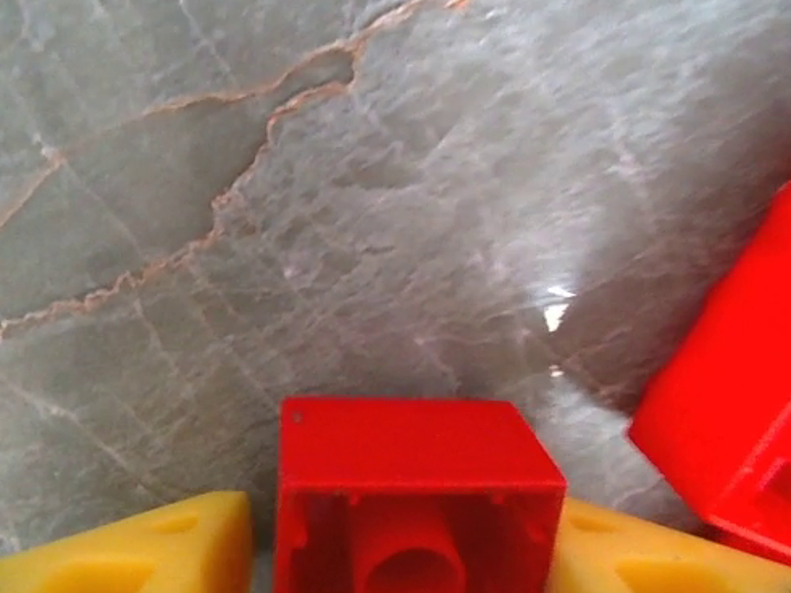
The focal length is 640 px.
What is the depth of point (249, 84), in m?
0.075
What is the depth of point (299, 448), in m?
0.075
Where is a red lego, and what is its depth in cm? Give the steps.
Location: (418, 506)
Edges: (277, 534), (553, 539)
Span in pixels = √((553 - 277)² + (539 - 534)²) = 276 px
Real span ≈ 3.2 cm
Distance = focal length · real span / span in pixels = 640 · 3.2 / 276 = 7.4 cm
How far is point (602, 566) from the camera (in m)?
0.068
